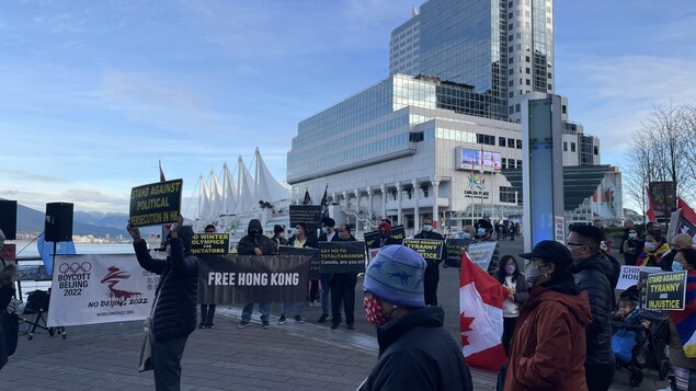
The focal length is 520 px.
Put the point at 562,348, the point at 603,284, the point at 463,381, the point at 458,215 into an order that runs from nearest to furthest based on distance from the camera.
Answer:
1. the point at 463,381
2. the point at 562,348
3. the point at 603,284
4. the point at 458,215

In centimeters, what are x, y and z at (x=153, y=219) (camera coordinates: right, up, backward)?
(-223, -28, -594)

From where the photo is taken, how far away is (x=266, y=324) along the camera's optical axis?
33.2 ft

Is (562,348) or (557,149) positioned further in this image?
(557,149)

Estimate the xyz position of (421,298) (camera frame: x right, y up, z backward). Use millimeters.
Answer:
(308, -432, -2164)

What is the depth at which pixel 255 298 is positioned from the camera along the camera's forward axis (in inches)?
404

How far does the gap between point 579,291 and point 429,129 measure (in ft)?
243

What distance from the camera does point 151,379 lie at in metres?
6.56

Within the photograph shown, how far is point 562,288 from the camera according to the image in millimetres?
3191

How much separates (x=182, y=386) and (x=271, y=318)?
17.7 ft

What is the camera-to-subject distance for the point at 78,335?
376 inches

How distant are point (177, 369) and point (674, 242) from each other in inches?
207

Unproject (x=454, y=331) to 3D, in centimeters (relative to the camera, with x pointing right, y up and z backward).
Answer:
(198, -253, -960)

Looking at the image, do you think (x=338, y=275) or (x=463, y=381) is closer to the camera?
(x=463, y=381)

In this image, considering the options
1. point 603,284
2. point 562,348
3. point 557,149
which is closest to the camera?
point 562,348

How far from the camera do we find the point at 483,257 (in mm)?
8531

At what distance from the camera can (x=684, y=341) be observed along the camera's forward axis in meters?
4.79

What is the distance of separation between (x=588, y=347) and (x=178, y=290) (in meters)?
3.43

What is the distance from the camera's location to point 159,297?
471 cm

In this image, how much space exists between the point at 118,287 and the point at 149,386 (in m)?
3.89

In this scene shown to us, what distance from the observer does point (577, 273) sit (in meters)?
3.97

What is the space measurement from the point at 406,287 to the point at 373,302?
16cm

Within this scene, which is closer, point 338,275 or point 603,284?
point 603,284
